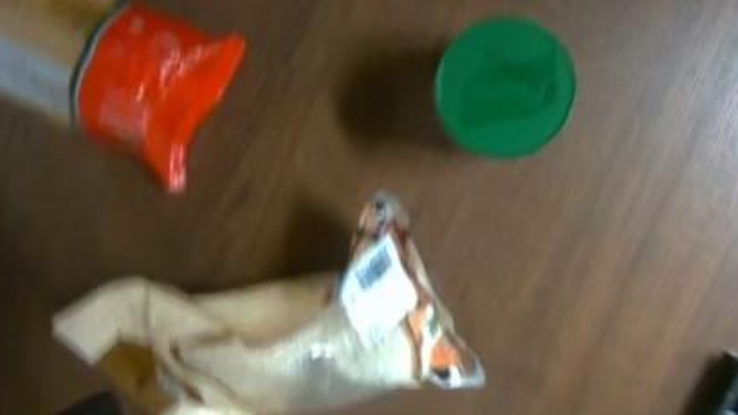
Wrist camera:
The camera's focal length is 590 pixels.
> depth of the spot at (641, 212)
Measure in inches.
Approximately 13 in
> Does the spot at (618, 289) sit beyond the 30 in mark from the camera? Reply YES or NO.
NO
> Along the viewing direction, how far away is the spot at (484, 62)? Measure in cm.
Approximately 27 cm
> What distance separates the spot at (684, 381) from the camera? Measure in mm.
Approximately 351 mm
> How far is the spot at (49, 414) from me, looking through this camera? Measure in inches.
Approximately 17 in
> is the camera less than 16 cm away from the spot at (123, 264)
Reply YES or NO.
NO
